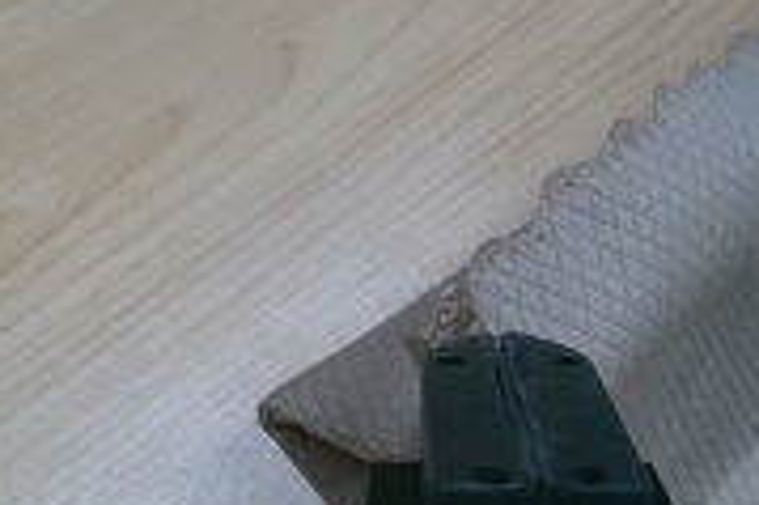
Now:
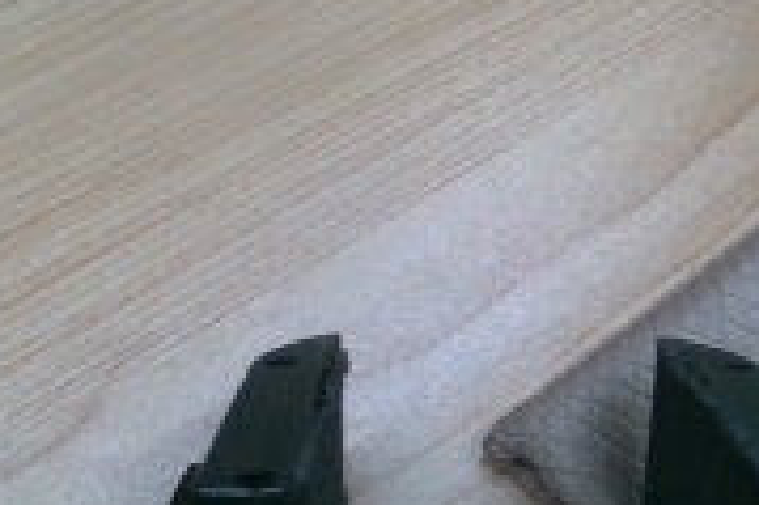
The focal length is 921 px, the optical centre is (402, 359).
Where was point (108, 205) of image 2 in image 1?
out of view
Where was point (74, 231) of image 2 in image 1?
out of view
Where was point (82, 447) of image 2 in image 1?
out of view
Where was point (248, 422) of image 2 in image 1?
on the gripper
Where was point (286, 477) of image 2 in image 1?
on the gripper
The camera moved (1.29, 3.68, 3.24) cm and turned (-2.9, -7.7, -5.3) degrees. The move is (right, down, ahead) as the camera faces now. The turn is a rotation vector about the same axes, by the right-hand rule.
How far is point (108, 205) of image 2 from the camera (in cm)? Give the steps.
Match in image 1: out of view, so can't triangulate
Estimated depth: about 12.8 cm
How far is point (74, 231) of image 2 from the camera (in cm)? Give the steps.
Match in image 1: out of view, so can't triangulate
Estimated depth: about 12.6 cm
